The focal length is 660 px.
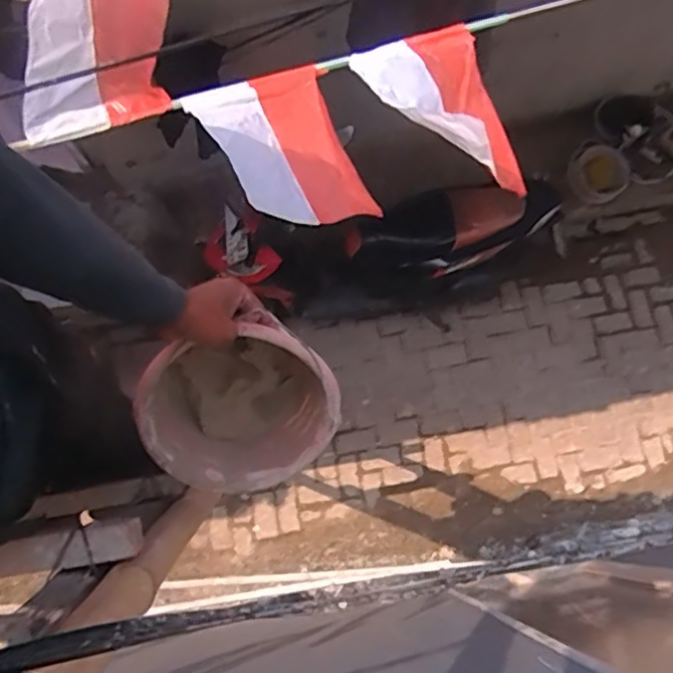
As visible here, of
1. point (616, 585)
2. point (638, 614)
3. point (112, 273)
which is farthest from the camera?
point (616, 585)

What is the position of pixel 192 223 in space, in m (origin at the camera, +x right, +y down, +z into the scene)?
(-0.598, -0.470, 2.732)

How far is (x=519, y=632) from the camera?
165.3 centimetres

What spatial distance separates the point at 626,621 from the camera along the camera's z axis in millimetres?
2101

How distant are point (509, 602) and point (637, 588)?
0.502 m

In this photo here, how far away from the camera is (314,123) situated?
54.6 centimetres

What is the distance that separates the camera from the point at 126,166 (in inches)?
104.73

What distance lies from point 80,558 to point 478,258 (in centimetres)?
220.4

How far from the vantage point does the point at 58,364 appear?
621 millimetres

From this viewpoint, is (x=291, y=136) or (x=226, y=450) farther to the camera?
(x=226, y=450)

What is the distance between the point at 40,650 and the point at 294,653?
202.7 cm

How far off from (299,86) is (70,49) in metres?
0.186

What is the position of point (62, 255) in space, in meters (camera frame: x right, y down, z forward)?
(-0.234, -0.069, 0.560)

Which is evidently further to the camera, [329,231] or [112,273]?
[329,231]

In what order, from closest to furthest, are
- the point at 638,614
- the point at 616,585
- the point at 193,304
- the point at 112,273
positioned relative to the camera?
the point at 112,273 < the point at 193,304 < the point at 638,614 < the point at 616,585

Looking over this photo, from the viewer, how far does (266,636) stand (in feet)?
7.442

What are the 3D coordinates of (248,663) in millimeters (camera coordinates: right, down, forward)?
(-277, 1029, 2067)

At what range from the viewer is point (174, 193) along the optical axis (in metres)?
2.773

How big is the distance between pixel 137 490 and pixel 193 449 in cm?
18.6

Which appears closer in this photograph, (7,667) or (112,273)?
(7,667)

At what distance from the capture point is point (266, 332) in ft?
2.483

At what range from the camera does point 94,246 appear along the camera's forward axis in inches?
22.76

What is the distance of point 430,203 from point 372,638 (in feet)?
5.134
